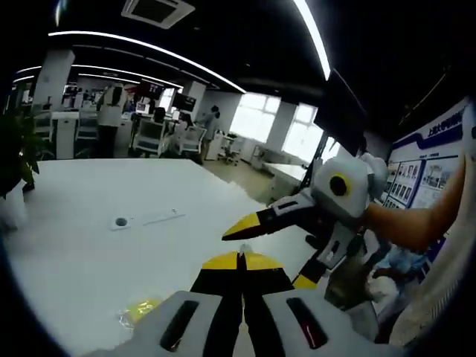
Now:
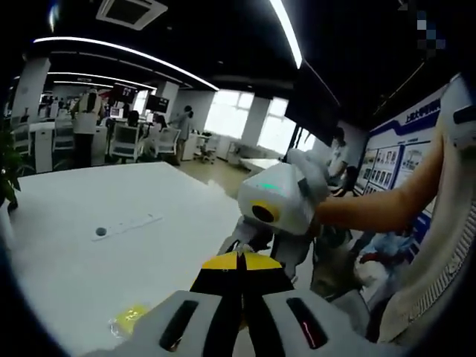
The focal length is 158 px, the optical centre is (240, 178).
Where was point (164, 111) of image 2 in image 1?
[191, 110]
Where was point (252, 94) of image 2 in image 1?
[279, 99]
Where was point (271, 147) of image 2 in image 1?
[295, 153]
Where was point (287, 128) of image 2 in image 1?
[313, 135]
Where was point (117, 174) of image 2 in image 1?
[139, 167]
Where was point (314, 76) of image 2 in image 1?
[342, 83]
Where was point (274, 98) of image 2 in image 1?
[300, 104]
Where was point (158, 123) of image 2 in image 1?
[183, 121]
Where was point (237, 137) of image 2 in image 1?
[262, 141]
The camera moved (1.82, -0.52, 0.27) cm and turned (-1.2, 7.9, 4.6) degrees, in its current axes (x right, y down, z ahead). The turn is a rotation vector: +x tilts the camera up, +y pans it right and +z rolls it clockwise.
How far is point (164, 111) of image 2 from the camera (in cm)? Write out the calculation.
In image 1: (191, 110)
Lens distortion: too large to triangulate
Estimated depth ~ 313.8 cm
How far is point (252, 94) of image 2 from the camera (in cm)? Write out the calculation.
In image 1: (279, 99)
Lens distortion: too large to triangulate
Estimated depth ~ 484.4 cm
